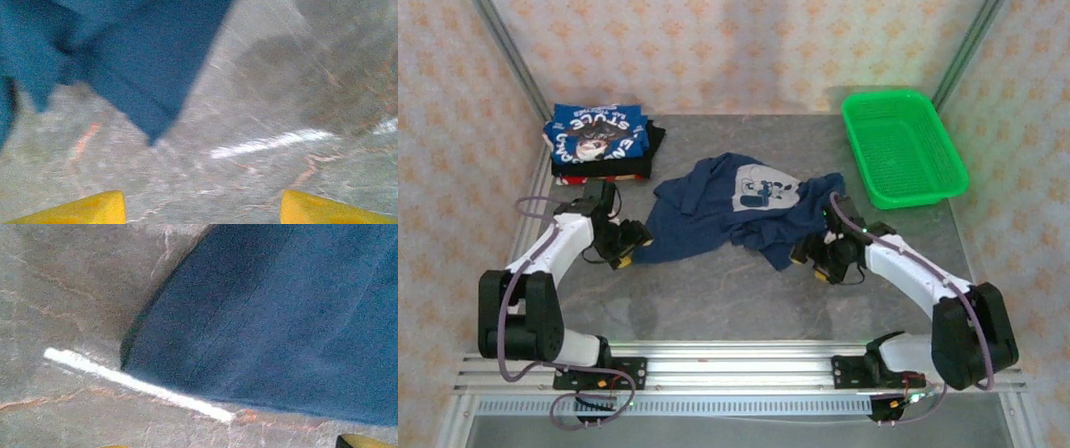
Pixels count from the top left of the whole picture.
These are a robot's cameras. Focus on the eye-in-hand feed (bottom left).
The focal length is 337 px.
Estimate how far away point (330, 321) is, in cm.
15.2
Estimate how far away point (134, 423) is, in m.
0.144
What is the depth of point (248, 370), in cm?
14.7
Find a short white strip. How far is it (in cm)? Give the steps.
Location: (138, 383)
Opposite edges: (45, 350), (233, 418)
Size in the image = √((233 - 45)² + (418 - 350)²) = 200 px
Real size ≈ 8.7 cm
Depth = focal length · real size / size in the image = 337 · 8.7 / 200 = 14.7 cm
